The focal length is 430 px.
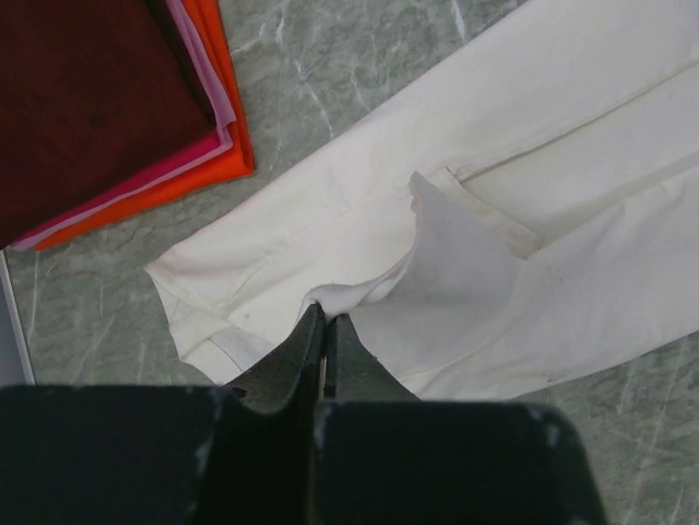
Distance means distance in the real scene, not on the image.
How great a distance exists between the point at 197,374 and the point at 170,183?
173 millimetres

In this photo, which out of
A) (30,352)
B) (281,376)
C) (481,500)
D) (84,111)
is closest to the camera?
(481,500)

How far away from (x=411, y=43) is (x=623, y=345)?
0.28 meters

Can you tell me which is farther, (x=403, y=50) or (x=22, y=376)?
(x=22, y=376)

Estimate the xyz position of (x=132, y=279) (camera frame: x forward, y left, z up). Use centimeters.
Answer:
(39.7, 20.1, -1.3)

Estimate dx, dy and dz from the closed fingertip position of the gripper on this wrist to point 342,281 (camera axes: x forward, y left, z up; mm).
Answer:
(206, -1, 4)

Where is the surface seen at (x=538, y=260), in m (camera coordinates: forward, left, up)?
(0.315, -0.141, 0.003)

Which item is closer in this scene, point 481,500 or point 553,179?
point 481,500

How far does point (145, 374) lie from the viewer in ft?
1.32

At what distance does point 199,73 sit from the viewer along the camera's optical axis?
0.32 m

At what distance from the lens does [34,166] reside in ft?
1.03

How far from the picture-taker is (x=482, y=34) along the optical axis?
322 millimetres

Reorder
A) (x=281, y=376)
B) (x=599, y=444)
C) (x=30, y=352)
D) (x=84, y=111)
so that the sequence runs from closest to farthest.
(x=281, y=376) → (x=84, y=111) → (x=599, y=444) → (x=30, y=352)

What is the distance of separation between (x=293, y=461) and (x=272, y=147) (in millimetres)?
335

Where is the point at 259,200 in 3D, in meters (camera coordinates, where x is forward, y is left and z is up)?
(0.358, 0.074, 0.054)

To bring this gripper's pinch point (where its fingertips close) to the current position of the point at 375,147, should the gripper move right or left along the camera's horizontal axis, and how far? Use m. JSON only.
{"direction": "right", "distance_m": 0.028}

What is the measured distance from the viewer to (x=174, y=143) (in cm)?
30.7

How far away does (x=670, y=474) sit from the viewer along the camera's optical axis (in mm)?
323

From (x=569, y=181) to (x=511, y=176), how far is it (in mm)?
42

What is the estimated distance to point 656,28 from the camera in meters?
0.30

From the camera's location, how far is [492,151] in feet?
1.07

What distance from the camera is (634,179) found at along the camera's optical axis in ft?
1.02

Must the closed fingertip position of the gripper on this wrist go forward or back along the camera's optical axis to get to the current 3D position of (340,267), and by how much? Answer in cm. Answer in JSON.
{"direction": "forward", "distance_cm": 20.6}

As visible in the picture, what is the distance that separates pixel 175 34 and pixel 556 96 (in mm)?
284

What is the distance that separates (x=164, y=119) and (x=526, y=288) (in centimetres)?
28.8

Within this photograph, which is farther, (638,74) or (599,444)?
(599,444)

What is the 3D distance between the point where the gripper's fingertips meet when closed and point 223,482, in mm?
111
